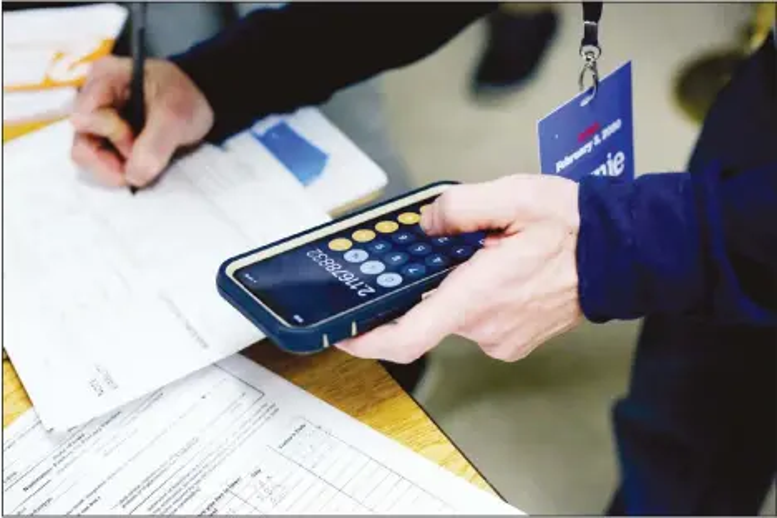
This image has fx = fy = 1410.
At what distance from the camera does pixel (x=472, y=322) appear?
Around 64.9 cm.
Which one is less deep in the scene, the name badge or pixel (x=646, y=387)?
That would be the name badge.
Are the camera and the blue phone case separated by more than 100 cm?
no
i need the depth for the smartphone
Its depth is about 65.2 cm.
